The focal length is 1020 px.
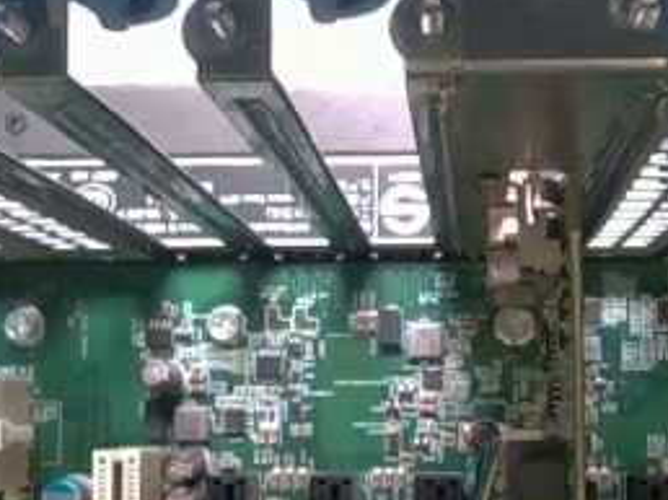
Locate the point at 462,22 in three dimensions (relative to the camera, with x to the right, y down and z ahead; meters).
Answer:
(0.012, -0.022, 0.100)

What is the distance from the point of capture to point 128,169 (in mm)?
143

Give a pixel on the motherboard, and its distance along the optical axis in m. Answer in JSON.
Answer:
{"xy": [350, 361], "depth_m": 0.207}

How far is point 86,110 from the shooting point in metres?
0.117

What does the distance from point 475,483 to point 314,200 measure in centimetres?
7.2

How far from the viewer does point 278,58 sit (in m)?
0.104

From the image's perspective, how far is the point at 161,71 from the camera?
10.8 cm

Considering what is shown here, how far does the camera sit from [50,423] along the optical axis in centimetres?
21.3

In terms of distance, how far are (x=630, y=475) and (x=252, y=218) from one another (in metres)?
0.087

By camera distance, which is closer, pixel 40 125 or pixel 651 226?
pixel 40 125

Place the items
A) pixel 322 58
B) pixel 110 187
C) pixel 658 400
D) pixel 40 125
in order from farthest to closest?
pixel 658 400
pixel 110 187
pixel 40 125
pixel 322 58

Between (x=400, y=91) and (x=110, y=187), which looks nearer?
(x=400, y=91)

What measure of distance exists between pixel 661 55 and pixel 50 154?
7.9cm

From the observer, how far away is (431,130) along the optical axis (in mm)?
119

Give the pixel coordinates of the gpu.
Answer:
(568, 420)

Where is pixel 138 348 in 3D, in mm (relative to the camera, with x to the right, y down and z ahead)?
(-40, 21, 213)

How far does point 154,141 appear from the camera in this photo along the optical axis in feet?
0.425

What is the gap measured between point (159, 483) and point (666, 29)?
0.456 feet

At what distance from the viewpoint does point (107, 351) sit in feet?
0.702
